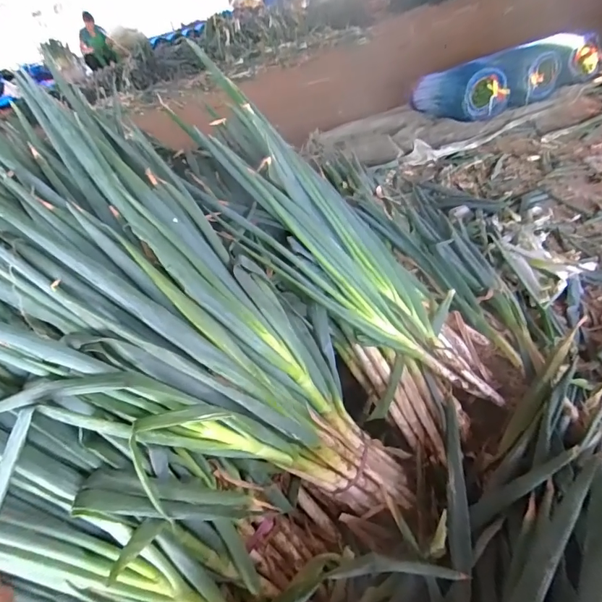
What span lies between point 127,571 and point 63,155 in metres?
0.577

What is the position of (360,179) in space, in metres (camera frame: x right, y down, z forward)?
(0.207, -0.422, 1.413)

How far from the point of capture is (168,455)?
0.621 m

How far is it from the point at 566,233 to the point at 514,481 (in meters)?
0.997

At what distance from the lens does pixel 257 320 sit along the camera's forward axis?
68.6 centimetres

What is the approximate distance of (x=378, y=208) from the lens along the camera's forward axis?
48.35 inches

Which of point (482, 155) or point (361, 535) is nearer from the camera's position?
point (361, 535)

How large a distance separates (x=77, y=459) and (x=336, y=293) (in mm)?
552

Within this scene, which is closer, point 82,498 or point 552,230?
point 82,498

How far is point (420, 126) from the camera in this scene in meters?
2.482

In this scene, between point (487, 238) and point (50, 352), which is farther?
point (487, 238)

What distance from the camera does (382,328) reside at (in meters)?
0.917

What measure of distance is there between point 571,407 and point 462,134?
1.841 metres

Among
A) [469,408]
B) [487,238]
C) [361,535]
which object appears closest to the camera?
[361,535]

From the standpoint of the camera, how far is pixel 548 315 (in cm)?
116.3

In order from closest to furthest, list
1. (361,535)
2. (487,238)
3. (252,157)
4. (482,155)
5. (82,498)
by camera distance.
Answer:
(82,498)
(361,535)
(252,157)
(487,238)
(482,155)

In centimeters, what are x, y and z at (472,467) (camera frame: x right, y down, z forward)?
(37.0, 35.7, 87.9)

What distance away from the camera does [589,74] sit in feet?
7.032

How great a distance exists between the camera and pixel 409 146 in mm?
1994

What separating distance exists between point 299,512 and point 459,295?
68.8 centimetres

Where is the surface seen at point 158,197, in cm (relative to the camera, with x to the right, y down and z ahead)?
(-22.3, -16.2, 63.7)

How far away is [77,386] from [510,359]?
0.963m

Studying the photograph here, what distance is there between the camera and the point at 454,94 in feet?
7.793
